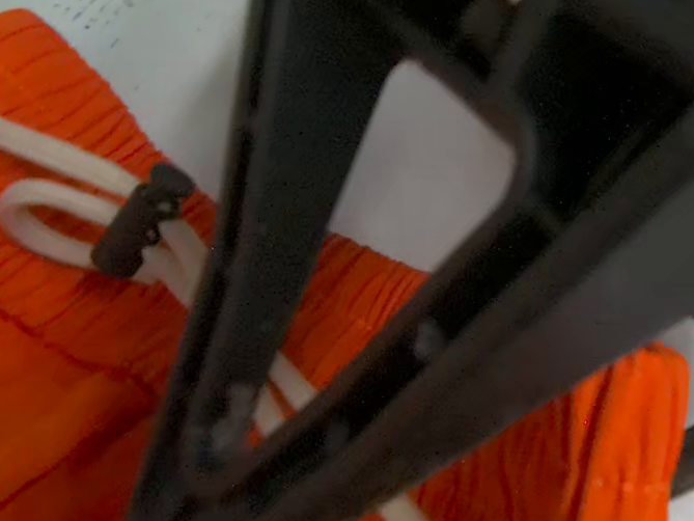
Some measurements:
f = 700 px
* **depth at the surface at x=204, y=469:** 8.6 cm
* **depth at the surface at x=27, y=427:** 16.6 cm
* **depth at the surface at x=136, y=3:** 25.6 cm
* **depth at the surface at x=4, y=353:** 17.6 cm
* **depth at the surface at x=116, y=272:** 16.3 cm
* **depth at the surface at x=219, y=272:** 8.9 cm
